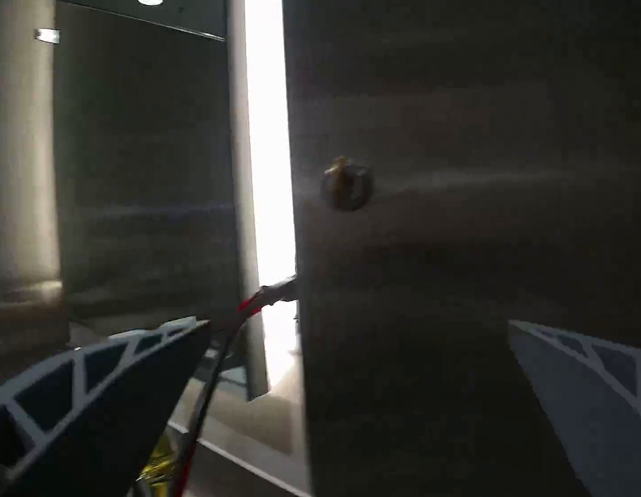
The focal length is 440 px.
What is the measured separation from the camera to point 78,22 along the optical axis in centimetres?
80.6

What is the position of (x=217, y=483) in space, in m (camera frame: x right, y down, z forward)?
(-0.138, 0.310, 0.574)

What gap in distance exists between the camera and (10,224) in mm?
980

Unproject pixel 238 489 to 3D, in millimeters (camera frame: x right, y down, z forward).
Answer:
(-106, 308, 556)

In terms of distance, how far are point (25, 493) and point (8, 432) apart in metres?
0.01

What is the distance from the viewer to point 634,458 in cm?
6.4

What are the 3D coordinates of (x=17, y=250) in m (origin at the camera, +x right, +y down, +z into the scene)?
(-0.716, 0.013, 0.999)

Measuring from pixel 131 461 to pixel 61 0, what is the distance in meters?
1.14

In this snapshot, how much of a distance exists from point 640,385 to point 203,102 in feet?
1.63

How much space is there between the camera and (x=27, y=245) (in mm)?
1015

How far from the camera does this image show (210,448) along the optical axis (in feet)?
2.14

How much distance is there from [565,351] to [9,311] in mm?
1221

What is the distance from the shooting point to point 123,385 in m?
0.08

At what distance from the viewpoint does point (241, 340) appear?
46.8 cm

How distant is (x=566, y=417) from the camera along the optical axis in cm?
8.4

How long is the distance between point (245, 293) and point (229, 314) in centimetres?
3.2

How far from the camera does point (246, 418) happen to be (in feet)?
1.92
